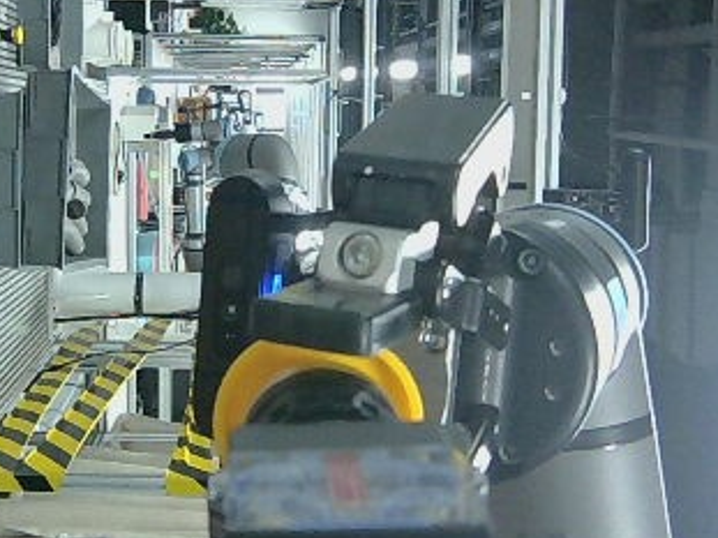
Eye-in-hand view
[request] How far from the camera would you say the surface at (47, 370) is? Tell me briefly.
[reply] Its depth is about 244 cm.
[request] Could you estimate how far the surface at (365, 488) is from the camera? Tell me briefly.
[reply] Somewhere near 21 cm.
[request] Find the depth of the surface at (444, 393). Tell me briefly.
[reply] It's about 28 cm away.
